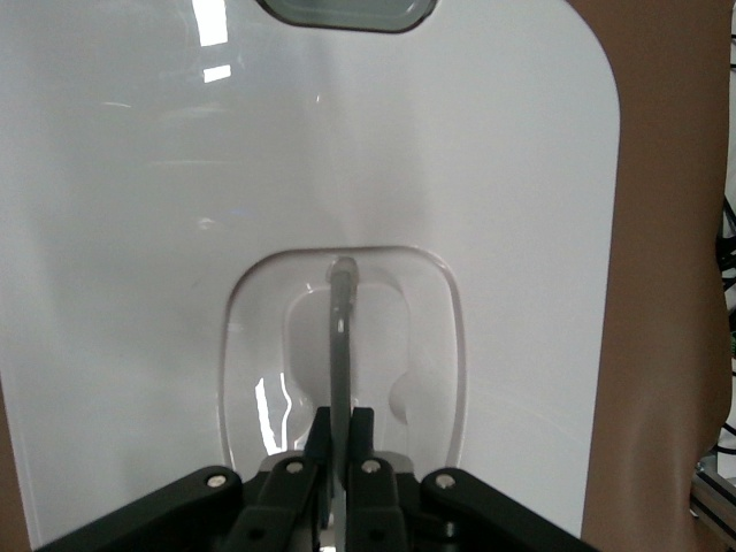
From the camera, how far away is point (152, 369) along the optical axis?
0.333 metres

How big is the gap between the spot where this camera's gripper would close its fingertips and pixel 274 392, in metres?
0.175

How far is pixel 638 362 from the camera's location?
0.492 meters

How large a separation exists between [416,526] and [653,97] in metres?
0.486

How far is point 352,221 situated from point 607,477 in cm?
43.8

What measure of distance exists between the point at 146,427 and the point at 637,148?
0.516 meters

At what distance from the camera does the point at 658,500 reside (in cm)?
52.8

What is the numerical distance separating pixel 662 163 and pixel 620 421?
11.25 inches

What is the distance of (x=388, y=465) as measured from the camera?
0.397 ft

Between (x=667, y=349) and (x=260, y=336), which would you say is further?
(x=667, y=349)

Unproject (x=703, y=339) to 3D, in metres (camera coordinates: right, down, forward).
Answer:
(0.370, 0.066, 0.493)

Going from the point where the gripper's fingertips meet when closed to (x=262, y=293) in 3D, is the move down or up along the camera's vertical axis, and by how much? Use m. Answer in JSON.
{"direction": "up", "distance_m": 0.053}

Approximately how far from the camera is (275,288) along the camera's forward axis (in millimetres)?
329

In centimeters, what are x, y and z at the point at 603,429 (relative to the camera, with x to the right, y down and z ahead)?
(26.5, 17.0, 50.6)

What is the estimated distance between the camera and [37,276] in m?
0.317

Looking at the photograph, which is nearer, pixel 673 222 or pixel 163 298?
pixel 163 298

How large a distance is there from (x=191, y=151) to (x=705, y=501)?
25.13 inches

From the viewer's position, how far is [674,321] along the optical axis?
0.486 meters

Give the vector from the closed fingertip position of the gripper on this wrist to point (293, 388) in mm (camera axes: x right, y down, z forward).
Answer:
(-46, 16, 161)

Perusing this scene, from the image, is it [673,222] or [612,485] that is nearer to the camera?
[673,222]

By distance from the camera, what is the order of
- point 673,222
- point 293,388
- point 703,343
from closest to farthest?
point 293,388 < point 673,222 < point 703,343

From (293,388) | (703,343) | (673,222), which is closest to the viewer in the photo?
(293,388)

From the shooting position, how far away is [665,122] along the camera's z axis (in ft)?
1.448

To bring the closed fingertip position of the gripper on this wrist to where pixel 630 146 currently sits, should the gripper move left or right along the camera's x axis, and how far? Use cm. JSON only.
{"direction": "right", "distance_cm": 27.0}

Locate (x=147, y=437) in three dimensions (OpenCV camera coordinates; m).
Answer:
(-0.173, 0.121, 0.342)

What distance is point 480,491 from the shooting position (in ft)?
0.357

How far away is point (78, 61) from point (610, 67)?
0.453 m
